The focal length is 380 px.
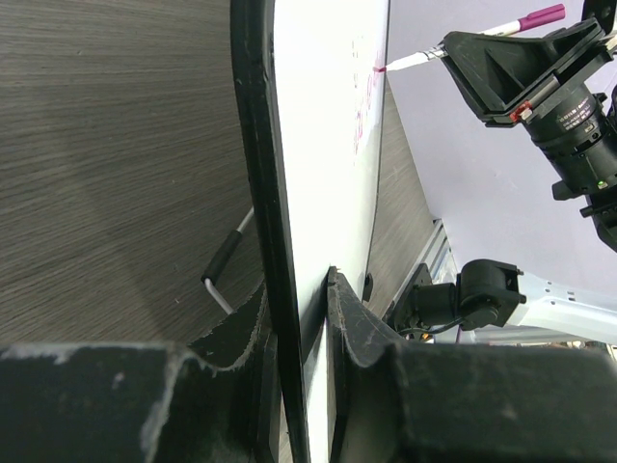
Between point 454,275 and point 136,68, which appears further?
point 454,275

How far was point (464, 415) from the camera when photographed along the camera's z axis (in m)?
0.03

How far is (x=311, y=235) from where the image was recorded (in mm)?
109

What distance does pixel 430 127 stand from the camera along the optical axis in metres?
0.77

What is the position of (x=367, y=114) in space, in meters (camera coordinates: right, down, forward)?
(0.038, -0.079, 0.249)

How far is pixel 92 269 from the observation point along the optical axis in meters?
0.21

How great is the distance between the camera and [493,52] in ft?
1.07

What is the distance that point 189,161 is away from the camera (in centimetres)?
28.8

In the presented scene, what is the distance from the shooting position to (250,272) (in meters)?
0.32

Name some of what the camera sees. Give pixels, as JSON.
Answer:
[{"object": "writing", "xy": [362, 122]}]

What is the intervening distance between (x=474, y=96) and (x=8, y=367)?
392mm

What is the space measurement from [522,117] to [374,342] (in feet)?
1.05

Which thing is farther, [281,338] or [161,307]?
[161,307]

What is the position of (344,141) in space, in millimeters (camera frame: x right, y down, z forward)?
(15, -39, 159)

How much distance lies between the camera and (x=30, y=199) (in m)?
0.19

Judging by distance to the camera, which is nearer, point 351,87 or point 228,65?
point 351,87

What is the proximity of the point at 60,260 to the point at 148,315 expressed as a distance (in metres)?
0.06

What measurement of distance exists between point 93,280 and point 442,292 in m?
0.47
